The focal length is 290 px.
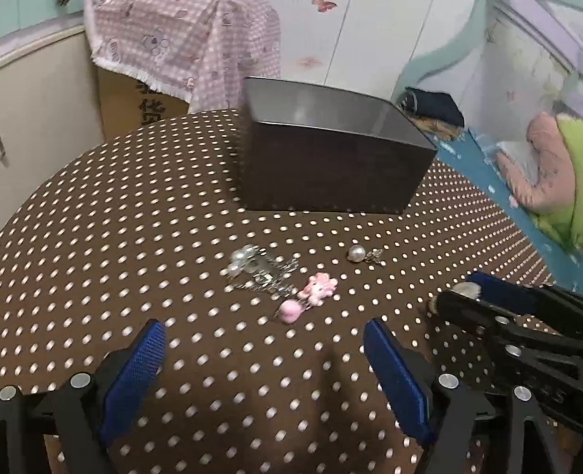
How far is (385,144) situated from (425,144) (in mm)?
54

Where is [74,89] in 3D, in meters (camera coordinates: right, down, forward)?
(-0.661, -0.471, 0.624)

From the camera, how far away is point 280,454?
0.103 metres

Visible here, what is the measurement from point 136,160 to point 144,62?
0.685 m

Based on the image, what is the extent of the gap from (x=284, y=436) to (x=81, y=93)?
103.1cm

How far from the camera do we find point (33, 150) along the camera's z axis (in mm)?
529

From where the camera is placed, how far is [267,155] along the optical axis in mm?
172

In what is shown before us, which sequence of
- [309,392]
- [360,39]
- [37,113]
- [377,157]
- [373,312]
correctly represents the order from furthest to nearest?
[360,39] > [37,113] > [377,157] > [373,312] > [309,392]

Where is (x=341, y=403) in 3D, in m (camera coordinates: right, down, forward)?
(0.026, 0.082, 0.125)

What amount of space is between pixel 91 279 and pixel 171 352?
0.067 meters

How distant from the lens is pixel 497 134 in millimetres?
1439

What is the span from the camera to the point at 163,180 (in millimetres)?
207

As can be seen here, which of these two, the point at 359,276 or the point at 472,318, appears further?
the point at 359,276

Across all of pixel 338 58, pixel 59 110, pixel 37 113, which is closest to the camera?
pixel 37 113

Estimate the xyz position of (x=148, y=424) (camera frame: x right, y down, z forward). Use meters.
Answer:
(-0.062, 0.084, 0.097)

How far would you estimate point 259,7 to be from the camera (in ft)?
2.908

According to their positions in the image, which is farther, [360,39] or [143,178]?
[360,39]

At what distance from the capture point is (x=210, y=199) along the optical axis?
0.202 metres

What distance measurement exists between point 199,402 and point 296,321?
67 millimetres

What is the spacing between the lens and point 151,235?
16.9cm

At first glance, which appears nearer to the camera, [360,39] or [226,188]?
[226,188]

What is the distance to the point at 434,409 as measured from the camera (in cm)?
6.5

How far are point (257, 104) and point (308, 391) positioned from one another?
0.557 feet
